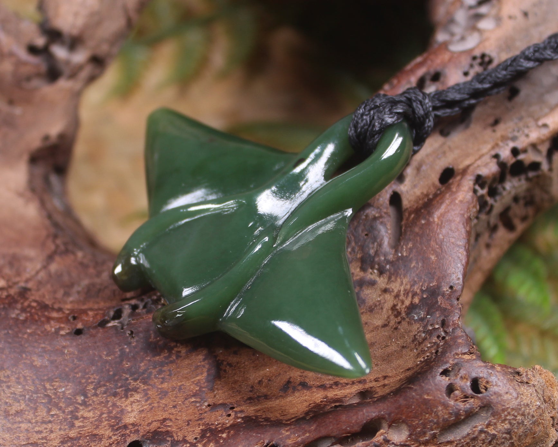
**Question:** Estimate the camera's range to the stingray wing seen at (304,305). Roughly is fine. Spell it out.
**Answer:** Eight centimetres

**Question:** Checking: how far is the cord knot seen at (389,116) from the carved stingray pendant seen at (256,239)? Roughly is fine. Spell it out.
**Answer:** Two centimetres

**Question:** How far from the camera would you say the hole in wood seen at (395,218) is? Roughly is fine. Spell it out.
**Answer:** Nine centimetres

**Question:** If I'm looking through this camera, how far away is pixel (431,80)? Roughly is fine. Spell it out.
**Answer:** Ten centimetres

